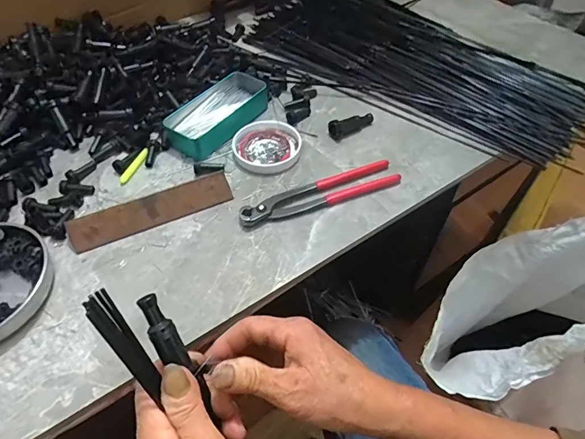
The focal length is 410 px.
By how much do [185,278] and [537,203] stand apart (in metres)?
1.053

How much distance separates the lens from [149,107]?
1.942 feet

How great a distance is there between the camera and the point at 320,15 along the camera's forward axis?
728mm

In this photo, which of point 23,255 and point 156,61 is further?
point 156,61

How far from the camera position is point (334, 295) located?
47.34 inches

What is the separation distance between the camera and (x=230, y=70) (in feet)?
2.136

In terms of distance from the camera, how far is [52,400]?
34.9cm

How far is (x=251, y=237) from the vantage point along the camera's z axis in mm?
454

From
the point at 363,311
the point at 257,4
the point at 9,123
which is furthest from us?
the point at 363,311

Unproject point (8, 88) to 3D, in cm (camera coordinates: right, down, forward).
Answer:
(-39.0, -18.0, 55.6)

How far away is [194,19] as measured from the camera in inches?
32.19

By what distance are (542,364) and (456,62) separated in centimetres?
46.0

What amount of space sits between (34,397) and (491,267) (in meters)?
0.661

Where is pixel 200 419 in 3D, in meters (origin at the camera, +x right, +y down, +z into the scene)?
(-0.058, 0.127, 0.257)

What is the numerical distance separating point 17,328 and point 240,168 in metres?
0.293

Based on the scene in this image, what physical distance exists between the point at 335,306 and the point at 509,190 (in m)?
0.733

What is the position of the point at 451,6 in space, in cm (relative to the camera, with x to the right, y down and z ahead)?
(34.6, -46.3, 88.1)

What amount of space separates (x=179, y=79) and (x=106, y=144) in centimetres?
16.6

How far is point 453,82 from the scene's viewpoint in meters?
0.619

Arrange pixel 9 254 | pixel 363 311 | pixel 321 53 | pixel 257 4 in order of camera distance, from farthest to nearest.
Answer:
pixel 363 311
pixel 257 4
pixel 321 53
pixel 9 254

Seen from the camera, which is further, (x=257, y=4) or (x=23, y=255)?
(x=257, y=4)

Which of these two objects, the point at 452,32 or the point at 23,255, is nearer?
the point at 23,255

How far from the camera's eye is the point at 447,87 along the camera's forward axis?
2.016ft
